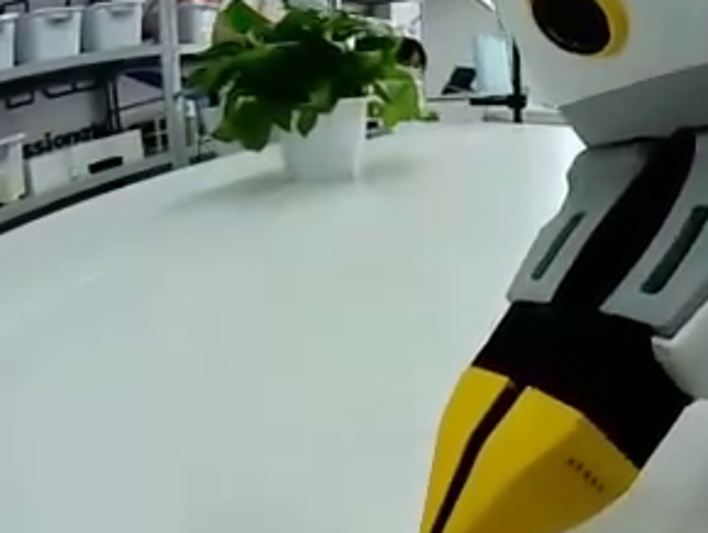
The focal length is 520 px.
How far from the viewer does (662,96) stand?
11.0 centimetres

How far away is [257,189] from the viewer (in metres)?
0.795

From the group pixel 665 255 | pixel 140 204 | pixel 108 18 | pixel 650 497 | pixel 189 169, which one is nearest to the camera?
pixel 665 255

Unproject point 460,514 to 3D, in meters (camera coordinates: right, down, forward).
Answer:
(0.022, 0.054, 0.102)

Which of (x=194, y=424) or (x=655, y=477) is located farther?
(x=194, y=424)

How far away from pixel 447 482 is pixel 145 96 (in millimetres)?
3059

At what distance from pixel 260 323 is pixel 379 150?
0.862 meters

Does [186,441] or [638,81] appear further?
[186,441]

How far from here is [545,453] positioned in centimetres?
9.0

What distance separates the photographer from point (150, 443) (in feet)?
0.708

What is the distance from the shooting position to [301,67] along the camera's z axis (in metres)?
0.719

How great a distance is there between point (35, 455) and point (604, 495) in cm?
25.1

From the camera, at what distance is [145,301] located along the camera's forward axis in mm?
390

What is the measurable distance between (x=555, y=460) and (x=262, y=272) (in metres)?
0.350

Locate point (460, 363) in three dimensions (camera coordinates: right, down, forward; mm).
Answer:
(54, 49, 256)

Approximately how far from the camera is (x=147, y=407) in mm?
245

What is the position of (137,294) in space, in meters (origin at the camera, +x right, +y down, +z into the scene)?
(-0.182, 0.017, 0.408)

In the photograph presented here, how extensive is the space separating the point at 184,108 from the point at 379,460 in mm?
2597

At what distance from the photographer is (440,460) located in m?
0.120

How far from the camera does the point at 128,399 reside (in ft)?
0.835

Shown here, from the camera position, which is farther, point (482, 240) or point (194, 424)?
point (482, 240)

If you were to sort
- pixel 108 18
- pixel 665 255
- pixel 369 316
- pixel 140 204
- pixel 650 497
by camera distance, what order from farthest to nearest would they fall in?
1. pixel 108 18
2. pixel 140 204
3. pixel 369 316
4. pixel 650 497
5. pixel 665 255

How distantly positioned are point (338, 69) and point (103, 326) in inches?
20.29
